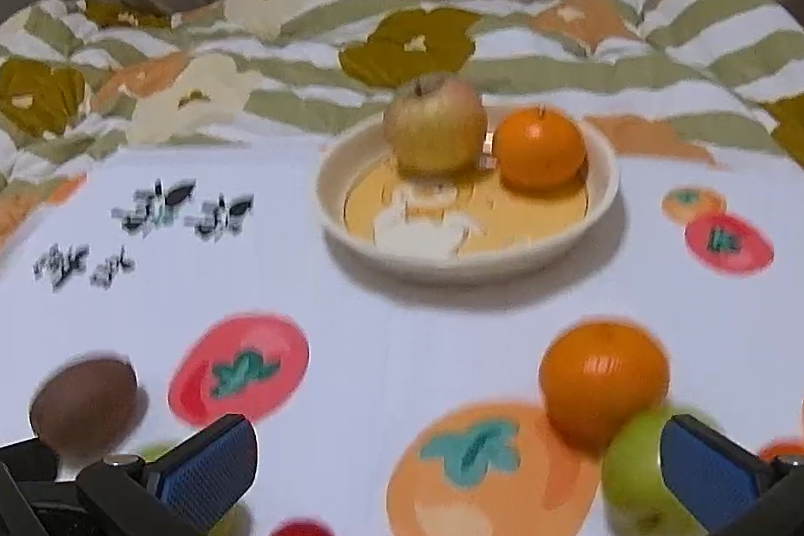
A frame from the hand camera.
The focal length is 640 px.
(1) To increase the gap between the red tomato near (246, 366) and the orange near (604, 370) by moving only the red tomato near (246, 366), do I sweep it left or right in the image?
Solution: left
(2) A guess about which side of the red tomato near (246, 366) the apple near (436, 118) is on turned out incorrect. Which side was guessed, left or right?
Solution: left
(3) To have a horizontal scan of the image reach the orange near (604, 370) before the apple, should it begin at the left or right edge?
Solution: right
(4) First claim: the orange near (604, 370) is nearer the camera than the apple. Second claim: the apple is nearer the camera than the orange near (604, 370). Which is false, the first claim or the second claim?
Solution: the second claim
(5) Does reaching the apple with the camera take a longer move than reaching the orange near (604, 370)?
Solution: yes
